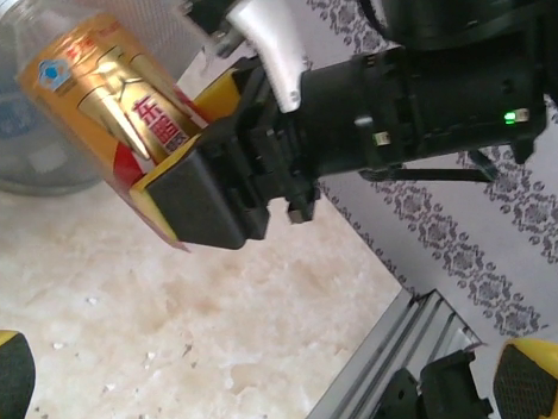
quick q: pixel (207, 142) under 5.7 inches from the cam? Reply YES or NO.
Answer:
NO
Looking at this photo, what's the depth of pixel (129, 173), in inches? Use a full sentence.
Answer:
From the lens, pixel (129, 173) is about 10.0 inches away.
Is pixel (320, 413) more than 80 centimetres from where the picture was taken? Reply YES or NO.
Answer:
NO
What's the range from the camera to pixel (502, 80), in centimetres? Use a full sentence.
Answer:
The distance from the camera to pixel (502, 80) is 19.5 centimetres.
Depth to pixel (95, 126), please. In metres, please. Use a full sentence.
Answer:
Along the camera's viewing axis, pixel (95, 126) is 0.244 metres out.
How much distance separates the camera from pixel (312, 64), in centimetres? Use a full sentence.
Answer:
The range from the camera to pixel (312, 64) is 80.1 centimetres.
